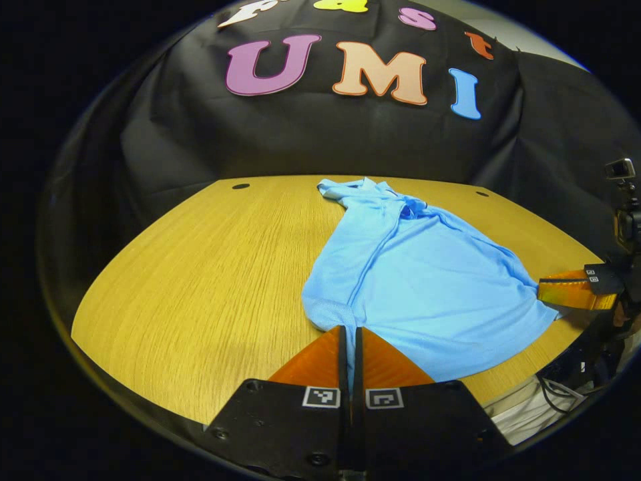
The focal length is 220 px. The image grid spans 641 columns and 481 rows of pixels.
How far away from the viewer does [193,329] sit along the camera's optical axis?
15.0 centimetres

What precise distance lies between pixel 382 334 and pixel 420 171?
72.7 centimetres

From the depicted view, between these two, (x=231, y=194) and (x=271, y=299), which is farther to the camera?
(x=231, y=194)

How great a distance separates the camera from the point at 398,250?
265 mm

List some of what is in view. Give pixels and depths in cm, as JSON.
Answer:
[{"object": "light-blue shirt", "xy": [424, 284], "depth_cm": 20.4}, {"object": "wooden counter", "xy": [207, 280], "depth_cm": 21.2}, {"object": "bunched collar", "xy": [411, 208], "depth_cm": 35.3}]

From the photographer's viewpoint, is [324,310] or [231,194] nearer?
[324,310]

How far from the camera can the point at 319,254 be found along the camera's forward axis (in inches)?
10.23

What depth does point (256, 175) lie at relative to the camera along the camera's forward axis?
691 mm

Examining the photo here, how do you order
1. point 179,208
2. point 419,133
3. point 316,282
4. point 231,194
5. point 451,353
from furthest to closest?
1. point 419,133
2. point 231,194
3. point 179,208
4. point 316,282
5. point 451,353

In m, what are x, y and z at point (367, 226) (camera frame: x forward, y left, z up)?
(0.316, -0.070, 0.025)

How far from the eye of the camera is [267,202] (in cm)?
44.0

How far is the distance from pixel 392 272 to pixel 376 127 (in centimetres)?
60.3

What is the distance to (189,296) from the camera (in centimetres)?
18.8

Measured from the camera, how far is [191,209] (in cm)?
42.9

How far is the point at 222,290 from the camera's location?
200 millimetres

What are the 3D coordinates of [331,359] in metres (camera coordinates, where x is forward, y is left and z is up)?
(0.100, -0.003, -0.073)

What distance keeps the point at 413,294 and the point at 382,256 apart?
7.5 cm

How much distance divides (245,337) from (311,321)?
0.058m
